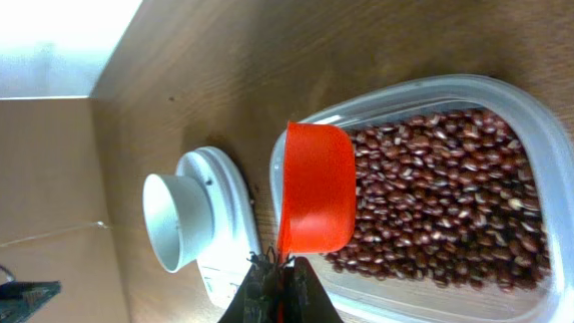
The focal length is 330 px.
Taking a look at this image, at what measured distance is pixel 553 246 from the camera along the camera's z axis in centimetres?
11.4

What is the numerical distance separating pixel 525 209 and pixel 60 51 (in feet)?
2.911

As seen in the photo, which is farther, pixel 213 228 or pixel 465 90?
pixel 213 228

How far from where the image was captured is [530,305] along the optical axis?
141mm

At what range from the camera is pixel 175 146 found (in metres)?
0.550

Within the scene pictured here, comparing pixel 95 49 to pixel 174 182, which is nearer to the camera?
pixel 174 182

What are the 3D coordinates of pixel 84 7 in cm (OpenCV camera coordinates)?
(-36.7, -27.9, 57.8)

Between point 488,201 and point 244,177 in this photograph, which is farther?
point 244,177

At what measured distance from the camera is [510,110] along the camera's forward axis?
0.116m

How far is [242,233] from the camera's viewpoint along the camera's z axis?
0.372 metres

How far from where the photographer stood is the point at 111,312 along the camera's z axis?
104.2 cm

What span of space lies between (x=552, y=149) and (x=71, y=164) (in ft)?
3.872

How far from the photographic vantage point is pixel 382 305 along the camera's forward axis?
17.9 cm

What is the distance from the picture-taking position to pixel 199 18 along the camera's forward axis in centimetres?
42.7

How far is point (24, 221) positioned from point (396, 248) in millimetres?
1109

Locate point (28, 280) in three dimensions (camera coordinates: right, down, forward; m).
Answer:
(-0.734, 0.338, 0.925)

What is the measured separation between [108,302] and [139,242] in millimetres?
389

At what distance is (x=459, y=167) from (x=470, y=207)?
21 mm

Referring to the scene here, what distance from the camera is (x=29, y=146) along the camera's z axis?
0.946m

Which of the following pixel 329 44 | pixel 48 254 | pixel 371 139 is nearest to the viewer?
pixel 371 139

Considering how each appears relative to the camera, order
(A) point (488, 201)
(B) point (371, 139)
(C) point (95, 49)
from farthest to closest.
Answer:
(C) point (95, 49), (B) point (371, 139), (A) point (488, 201)

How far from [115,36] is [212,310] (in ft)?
1.968

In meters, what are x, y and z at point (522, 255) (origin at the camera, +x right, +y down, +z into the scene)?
(0.105, 0.042, 0.145)
